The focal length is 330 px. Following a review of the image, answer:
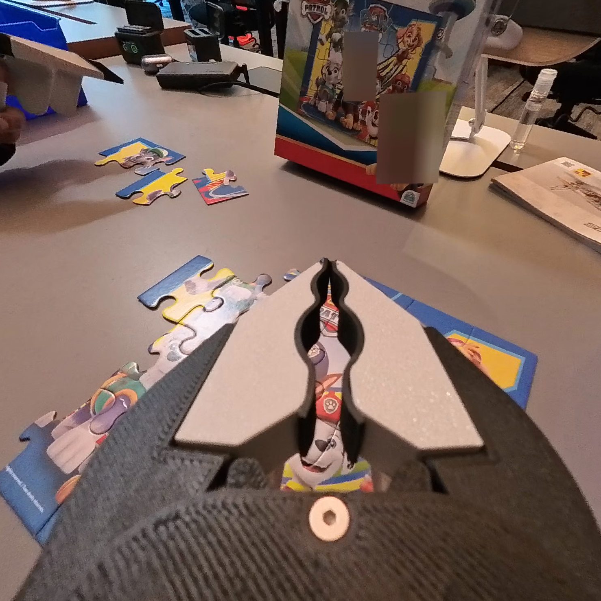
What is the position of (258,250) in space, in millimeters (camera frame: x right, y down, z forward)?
(-35, -45, 291)

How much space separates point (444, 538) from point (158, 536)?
4.2cm

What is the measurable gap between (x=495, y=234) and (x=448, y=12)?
0.597ft

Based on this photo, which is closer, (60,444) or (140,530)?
(140,530)

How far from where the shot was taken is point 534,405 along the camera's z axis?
0.612 feet

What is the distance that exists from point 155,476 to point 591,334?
28.0 cm

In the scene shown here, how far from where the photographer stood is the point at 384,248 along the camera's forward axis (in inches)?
11.27

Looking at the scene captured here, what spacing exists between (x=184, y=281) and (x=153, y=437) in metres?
0.213

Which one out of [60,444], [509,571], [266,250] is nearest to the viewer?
[509,571]

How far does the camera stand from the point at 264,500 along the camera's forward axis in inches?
2.11

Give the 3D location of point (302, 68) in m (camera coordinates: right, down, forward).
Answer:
(0.004, -0.230, 0.319)

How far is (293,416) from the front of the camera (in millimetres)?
70

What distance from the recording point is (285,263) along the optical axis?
27.9cm

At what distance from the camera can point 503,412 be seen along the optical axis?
0.220 ft

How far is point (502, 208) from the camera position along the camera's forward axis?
0.318 metres

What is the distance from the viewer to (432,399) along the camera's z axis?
0.071m

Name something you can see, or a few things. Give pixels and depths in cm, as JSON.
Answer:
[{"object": "assembled puzzle", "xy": [194, 324], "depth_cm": 24.1}]
